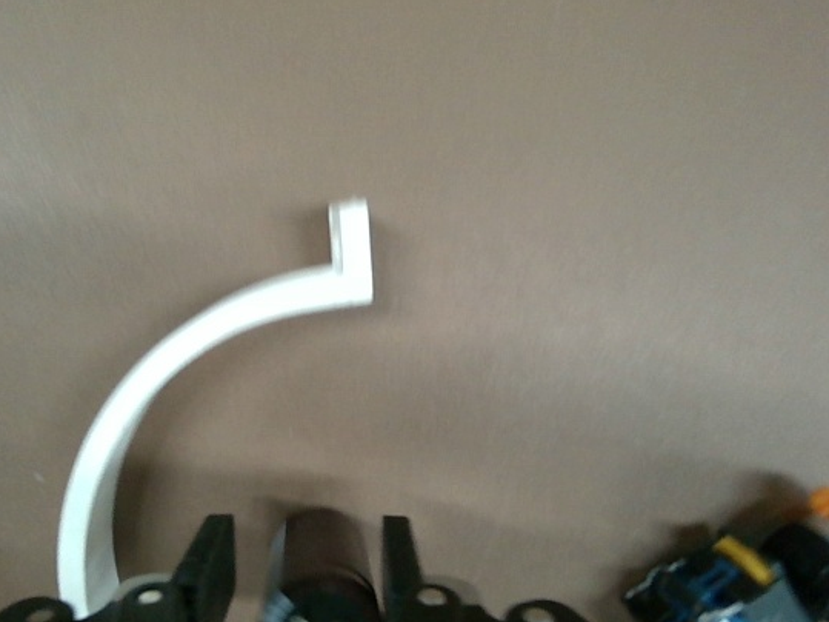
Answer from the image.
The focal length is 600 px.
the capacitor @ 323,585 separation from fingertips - 3.1 centimetres
